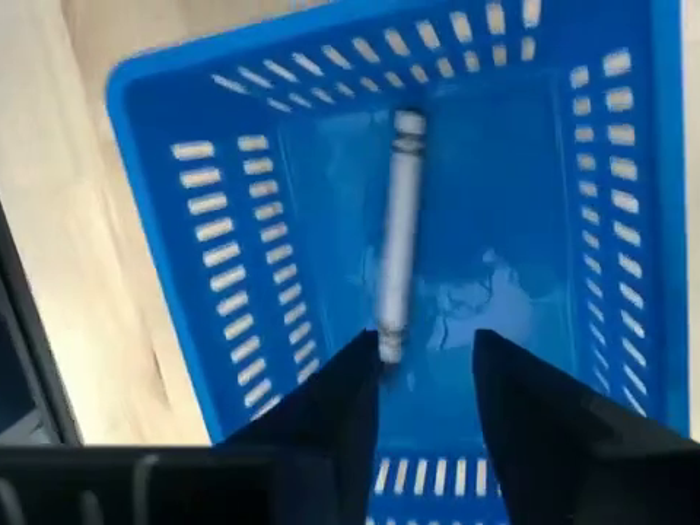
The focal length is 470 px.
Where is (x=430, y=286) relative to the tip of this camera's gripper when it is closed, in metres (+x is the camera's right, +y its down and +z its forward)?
(0.008, -0.011, 0.047)

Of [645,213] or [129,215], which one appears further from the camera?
[129,215]

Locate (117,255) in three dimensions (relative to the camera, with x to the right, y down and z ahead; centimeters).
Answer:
(-9.2, -0.3, 19.5)

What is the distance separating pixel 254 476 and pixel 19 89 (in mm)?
206

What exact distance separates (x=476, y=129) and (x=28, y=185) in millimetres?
177

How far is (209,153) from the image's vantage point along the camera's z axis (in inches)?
5.11

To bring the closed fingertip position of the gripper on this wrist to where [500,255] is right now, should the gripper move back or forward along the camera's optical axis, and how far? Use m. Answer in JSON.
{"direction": "forward", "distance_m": 0.037}

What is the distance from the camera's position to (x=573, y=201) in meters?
0.130

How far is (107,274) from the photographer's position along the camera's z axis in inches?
7.85

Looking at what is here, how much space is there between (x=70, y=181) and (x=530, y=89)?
0.171 m

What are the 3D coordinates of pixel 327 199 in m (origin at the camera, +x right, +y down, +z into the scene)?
(-0.007, -0.021, 0.157)

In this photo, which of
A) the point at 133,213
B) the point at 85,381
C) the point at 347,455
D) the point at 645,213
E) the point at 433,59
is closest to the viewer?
the point at 347,455

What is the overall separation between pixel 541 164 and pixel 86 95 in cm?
16.0

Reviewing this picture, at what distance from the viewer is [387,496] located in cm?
15.9

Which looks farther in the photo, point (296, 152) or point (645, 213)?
point (296, 152)

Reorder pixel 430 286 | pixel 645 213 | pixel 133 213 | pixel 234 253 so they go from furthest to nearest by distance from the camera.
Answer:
pixel 133 213 → pixel 430 286 → pixel 234 253 → pixel 645 213

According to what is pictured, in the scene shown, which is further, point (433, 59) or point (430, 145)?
point (430, 145)

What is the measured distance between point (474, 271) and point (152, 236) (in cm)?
9.3

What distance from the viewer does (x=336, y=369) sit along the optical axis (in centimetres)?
8.3

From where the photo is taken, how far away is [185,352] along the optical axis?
0.394 feet

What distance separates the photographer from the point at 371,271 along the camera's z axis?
0.521 feet

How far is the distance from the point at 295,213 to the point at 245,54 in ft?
0.221

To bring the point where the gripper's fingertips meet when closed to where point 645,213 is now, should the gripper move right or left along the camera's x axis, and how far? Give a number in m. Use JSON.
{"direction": "right", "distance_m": 0.037}

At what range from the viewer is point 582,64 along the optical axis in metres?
0.109

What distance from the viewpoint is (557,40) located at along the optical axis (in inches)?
4.23

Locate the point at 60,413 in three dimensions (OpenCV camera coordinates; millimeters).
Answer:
(-136, 72, 233)

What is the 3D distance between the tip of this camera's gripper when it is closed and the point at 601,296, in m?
0.051
